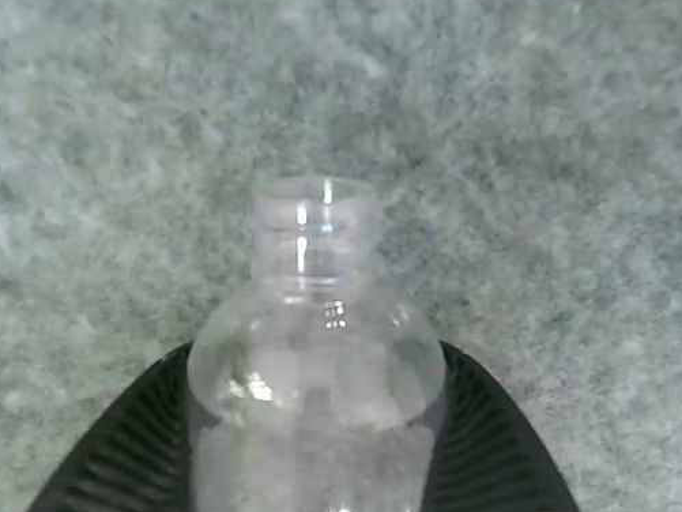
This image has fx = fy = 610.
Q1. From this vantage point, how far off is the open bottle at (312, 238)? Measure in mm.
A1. 107

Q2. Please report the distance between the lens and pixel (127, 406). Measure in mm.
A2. 100

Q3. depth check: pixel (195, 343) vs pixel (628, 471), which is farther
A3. pixel (628, 471)

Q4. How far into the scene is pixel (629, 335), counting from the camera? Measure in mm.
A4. 125

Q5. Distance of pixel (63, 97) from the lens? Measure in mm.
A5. 104

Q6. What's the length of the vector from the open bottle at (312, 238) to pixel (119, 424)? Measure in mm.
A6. 42

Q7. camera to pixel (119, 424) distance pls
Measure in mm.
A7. 96

